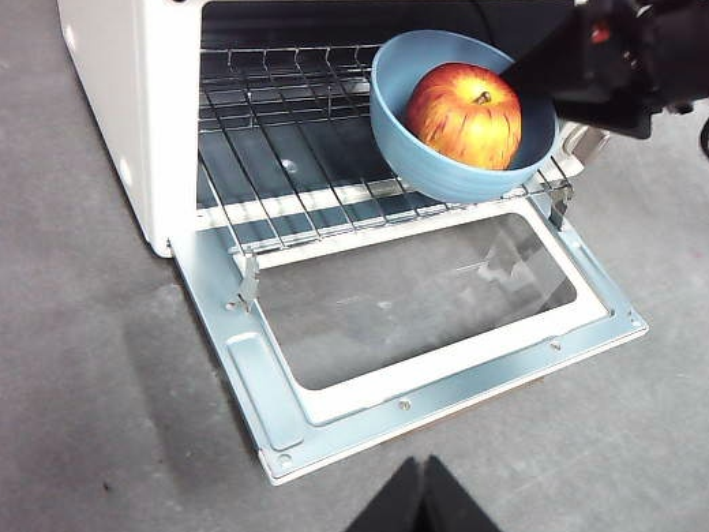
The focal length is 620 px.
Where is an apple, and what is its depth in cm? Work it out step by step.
Position in the image: (462, 111)
Endpoints: (415, 90), (520, 136)
Size in pixels = √((520 - 415)² + (136 - 90)²) = 115 px
Actual size ≈ 6.9 cm
Depth = focal length × actual size / size in pixels = 620 × 6.9 / 115 = 37.2 cm
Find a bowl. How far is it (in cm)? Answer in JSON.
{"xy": [408, 56], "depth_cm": 39.5}
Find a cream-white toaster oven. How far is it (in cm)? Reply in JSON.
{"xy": [368, 308], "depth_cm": 44.3}
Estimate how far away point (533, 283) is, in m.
0.509
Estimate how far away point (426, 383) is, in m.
0.376
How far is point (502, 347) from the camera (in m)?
0.409
